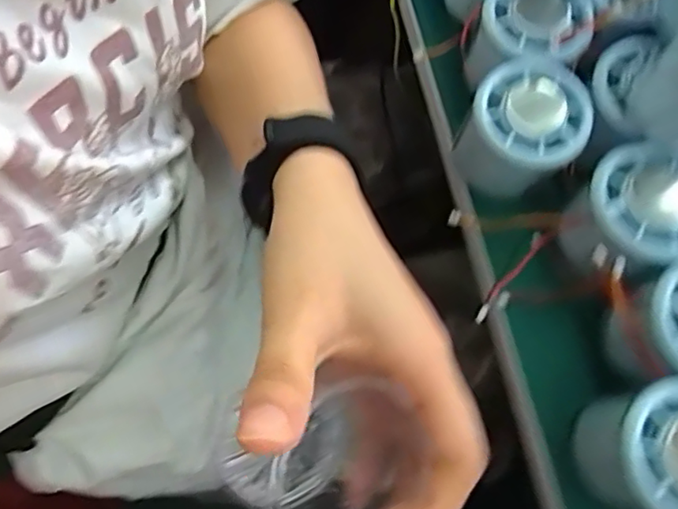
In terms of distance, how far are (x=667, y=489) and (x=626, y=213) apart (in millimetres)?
119

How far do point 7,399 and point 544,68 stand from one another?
13.16 inches

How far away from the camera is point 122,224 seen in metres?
0.272

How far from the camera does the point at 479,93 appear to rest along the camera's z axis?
1.016 feet

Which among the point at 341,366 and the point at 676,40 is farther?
the point at 676,40

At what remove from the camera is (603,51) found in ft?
1.057

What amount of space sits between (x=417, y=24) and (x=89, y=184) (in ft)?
0.823

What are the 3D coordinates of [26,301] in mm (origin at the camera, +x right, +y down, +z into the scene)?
(-122, 18, 217)

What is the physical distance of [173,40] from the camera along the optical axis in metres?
0.263

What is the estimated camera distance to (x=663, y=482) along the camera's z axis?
0.851 feet

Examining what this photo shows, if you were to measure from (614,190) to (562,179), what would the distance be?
0.140ft

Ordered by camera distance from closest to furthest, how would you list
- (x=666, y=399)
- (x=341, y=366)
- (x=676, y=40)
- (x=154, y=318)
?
(x=341, y=366)
(x=666, y=399)
(x=676, y=40)
(x=154, y=318)

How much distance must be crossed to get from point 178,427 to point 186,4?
10.04 inches

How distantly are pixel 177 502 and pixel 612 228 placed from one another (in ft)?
2.950

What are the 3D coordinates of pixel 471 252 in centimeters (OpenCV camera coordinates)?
(7.6, -0.2, 35.9)

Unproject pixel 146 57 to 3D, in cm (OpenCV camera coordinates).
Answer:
(-8.8, -8.9, 25.2)

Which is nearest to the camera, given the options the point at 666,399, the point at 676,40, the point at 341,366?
the point at 341,366

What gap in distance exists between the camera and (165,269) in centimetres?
37.4

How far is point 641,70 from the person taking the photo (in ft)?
1.042

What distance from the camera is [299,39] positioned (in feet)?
1.133

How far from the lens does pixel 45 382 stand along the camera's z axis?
31.3cm

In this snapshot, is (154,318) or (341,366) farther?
(154,318)

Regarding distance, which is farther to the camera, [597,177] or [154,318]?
[154,318]
